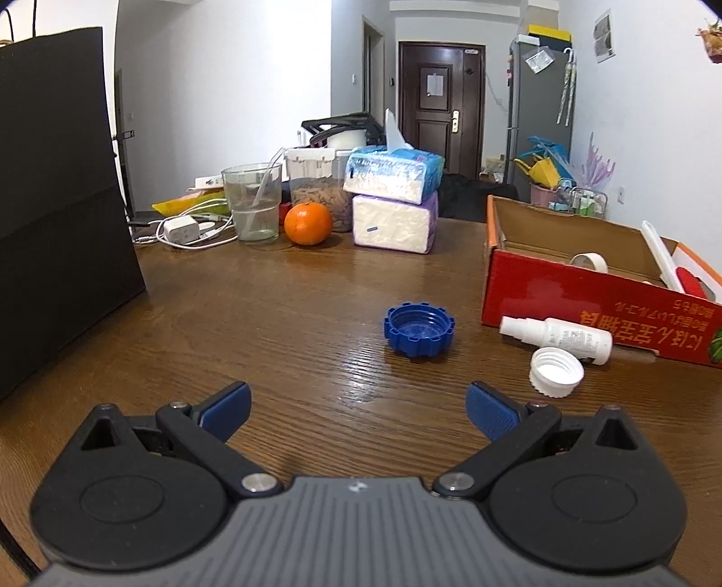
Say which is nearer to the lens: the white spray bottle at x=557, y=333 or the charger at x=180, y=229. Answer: It's the white spray bottle.
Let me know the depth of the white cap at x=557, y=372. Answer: Looks like 0.207 m.
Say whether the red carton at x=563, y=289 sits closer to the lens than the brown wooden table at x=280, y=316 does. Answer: Yes.
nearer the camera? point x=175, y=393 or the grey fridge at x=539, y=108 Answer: Should be point x=175, y=393.
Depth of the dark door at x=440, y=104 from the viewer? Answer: It's about 3.892 m away.
